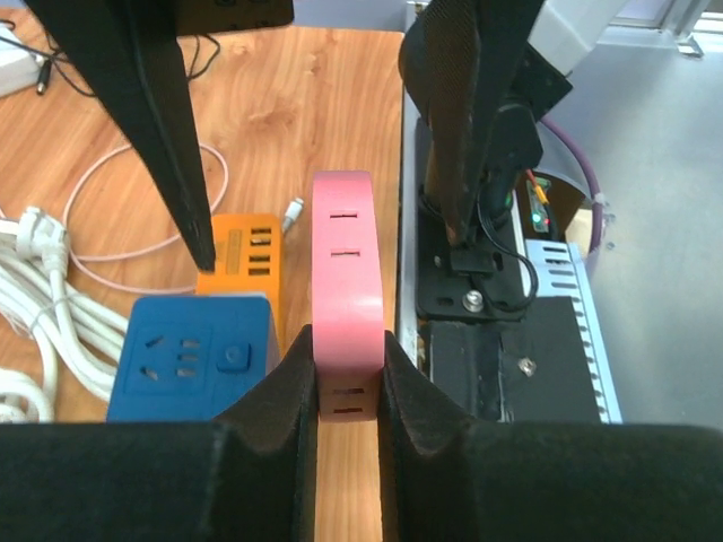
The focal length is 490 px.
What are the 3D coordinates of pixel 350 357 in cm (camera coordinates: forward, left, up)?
(11.0, 0.2, -1.9)

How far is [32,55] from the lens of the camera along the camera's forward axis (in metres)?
0.43

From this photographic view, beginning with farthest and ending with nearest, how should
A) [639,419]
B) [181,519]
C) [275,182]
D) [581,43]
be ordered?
[275,182] → [639,419] → [581,43] → [181,519]

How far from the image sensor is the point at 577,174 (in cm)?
40.2

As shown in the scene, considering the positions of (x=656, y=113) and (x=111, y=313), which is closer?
(x=111, y=313)

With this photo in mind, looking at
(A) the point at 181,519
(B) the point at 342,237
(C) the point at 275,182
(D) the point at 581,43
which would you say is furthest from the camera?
(C) the point at 275,182

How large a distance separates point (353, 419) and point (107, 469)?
9.8 cm

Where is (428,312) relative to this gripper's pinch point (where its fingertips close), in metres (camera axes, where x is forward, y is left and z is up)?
(0.161, -0.045, -0.006)

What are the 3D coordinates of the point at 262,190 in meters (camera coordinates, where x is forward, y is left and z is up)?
(0.376, 0.076, 0.062)

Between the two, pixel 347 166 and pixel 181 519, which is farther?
pixel 347 166

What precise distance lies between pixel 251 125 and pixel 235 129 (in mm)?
14

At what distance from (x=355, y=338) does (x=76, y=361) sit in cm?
21.1

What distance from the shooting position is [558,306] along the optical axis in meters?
0.32

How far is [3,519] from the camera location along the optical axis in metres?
0.03

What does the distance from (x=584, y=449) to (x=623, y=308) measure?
332mm

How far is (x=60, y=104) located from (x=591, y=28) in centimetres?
42.6

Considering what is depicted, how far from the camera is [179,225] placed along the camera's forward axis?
13.7cm

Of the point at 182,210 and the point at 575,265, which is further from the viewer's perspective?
the point at 575,265

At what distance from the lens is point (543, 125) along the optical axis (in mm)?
435

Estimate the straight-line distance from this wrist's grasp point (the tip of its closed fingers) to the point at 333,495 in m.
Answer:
0.14

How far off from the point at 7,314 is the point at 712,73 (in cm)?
64.4

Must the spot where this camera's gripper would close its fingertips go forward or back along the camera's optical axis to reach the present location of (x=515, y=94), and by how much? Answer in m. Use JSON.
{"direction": "forward", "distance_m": 0.101}

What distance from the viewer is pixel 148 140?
0.12 meters

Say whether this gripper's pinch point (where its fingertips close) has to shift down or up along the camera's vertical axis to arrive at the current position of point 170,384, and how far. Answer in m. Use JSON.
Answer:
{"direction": "down", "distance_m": 0.024}

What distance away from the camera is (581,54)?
24.2 centimetres

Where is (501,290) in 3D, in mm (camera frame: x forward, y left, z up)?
(320, -91, -13)

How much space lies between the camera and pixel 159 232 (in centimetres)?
34.9
